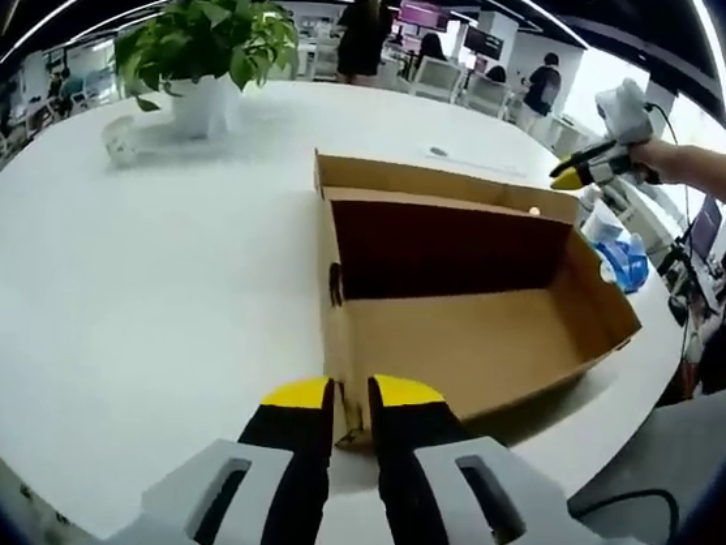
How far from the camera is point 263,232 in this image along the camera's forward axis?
283 mm

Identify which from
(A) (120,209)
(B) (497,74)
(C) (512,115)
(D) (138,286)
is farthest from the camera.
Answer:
(C) (512,115)

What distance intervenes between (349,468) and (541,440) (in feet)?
0.569

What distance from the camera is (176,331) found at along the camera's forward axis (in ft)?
0.622

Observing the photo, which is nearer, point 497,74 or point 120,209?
point 120,209

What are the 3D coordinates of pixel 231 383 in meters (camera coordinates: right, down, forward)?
(-0.097, 0.084, 0.177)

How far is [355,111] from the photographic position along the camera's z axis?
61.9cm

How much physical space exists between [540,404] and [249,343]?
268mm

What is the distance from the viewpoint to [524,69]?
4064 millimetres

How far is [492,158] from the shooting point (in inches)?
22.89

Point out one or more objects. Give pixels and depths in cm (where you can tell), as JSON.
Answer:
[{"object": "small glass", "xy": [121, 140]}, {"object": "soft blue wipes pack", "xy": [626, 262]}, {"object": "brown cardboard shoe box", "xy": [476, 324], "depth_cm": 25.1}, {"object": "clear bottle", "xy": [601, 222]}, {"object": "mesh chair", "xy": [439, 78]}, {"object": "potted plant", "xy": [207, 42], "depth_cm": 24.9}]

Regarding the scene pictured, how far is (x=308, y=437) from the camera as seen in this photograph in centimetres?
6.8

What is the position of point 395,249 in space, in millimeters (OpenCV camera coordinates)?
(27, -19, 230)

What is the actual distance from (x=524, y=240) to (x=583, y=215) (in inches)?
8.48

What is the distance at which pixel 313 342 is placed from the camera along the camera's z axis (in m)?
0.214

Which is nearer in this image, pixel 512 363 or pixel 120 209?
pixel 512 363

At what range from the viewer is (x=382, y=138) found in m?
0.514

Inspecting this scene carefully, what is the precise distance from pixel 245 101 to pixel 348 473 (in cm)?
80.9
